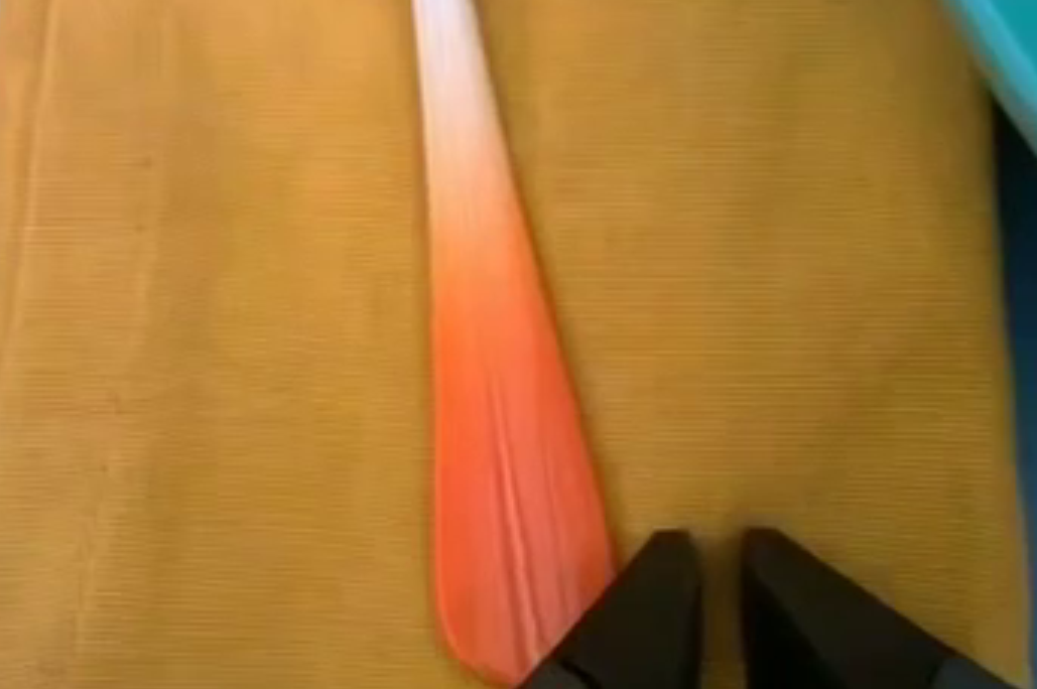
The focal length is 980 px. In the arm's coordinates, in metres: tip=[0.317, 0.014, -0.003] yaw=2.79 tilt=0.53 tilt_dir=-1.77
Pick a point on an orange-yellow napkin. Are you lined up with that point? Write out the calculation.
Orange-yellow napkin: at (213, 291)
Going straight down, the gripper lands at: (703, 560)
Error right in the image: about -0.053 m
Error up in the image: about 0.029 m
Image right, in the arm's axes = (cos(yaw), sin(yaw)) = (cos(2.79), sin(2.79)) = (-0.939, 0.344)
Image up, in the arm's axes = (-sin(yaw), cos(yaw)) = (-0.344, -0.939)
Move = error right * image right + error up * image up = -0.053 * (-0.939, 0.344) + 0.029 * (-0.344, -0.939) = (0.040, -0.045) m
Goal = tip + move = (0.317, 0.014) + (0.040, -0.045) = (0.357, -0.031) m
Distance to move = sqrt(0.040^2 + (-0.045)^2) = 0.060 m
Lined up (within 0.02 m)? 0.060 >= 0.02, so no
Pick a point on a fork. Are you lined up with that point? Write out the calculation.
Fork: at (494, 412)
Going straight down, the gripper lands at: (703, 560)
Error right in the image: about -0.022 m
Error up in the image: about 0.015 m
Image right, in the arm's axes = (cos(yaw), sin(yaw)) = (cos(2.79), sin(2.79)) = (-0.939, 0.344)
Image up, in the arm's axes = (-sin(yaw), cos(yaw)) = (-0.344, -0.939)
Move = error right * image right + error up * image up = -0.022 * (-0.939, 0.344) + 0.015 * (-0.344, -0.939) = (0.015, -0.022) m
Goal = tip + move = (0.317, 0.014) + (0.015, -0.022) = (0.332, -0.008) m
Distance to move = sqrt(0.015^2 + (-0.022)^2) = 0.027 m
Lined up (within 0.02 m)? 0.027 >= 0.02, so no
